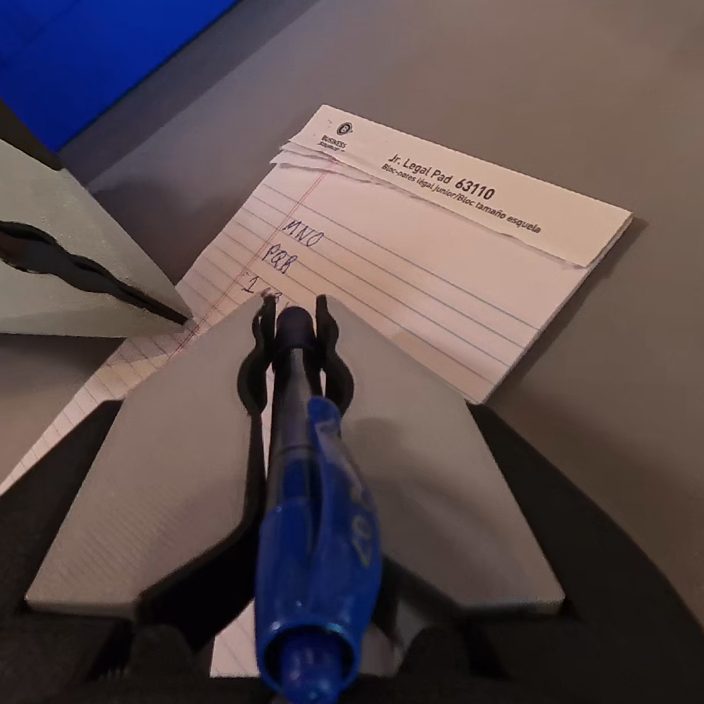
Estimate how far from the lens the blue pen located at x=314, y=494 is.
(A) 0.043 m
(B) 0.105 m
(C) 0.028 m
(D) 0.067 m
D

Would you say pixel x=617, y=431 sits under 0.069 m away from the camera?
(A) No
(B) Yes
A

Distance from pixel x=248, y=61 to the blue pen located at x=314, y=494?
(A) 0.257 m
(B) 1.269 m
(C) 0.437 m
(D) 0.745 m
A

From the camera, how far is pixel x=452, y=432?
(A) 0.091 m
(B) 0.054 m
A

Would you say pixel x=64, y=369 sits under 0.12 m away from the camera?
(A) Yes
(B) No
B

